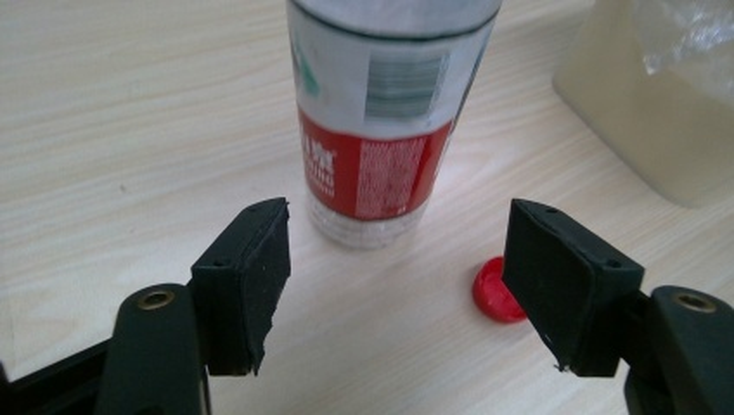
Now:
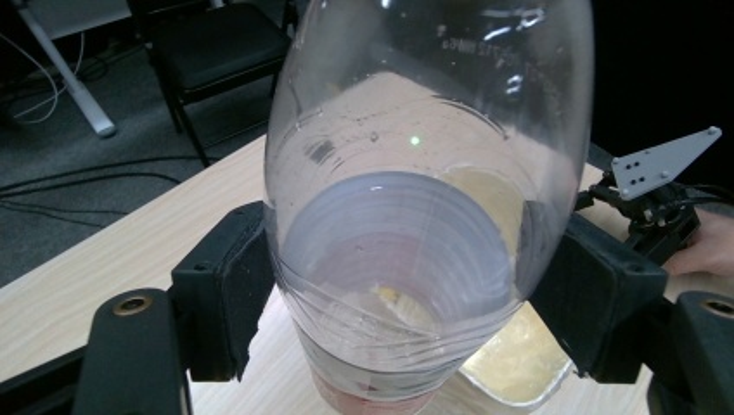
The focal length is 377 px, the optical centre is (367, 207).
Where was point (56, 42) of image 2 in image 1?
out of view
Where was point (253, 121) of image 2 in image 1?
out of view
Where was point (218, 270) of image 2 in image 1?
on the gripper
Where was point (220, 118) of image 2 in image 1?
out of view
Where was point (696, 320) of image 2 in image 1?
on the gripper
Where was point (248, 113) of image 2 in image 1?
out of view
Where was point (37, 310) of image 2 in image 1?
out of view
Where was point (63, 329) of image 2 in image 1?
out of view
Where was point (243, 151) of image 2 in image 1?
out of view
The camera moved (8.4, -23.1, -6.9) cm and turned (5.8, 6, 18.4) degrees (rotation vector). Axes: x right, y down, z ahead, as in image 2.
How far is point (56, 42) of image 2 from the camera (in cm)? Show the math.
In image 1: out of view, so can't triangulate
Estimated depth ~ 171.8 cm
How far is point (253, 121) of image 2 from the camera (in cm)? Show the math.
In image 1: out of view, so can't triangulate
Estimated depth ~ 152.9 cm
